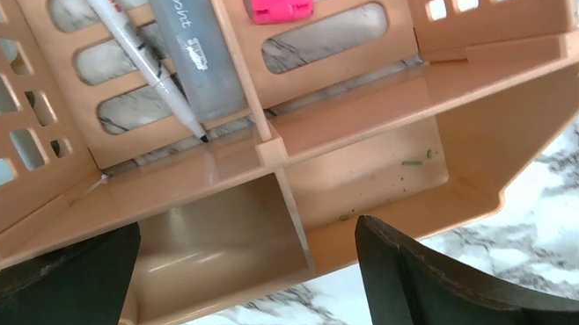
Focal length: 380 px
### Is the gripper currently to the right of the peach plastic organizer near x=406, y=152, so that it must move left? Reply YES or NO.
NO.

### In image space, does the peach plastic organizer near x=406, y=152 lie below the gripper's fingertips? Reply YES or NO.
NO.

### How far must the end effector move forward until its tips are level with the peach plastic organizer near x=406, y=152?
4.8 cm.

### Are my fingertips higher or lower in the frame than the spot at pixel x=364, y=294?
Higher.

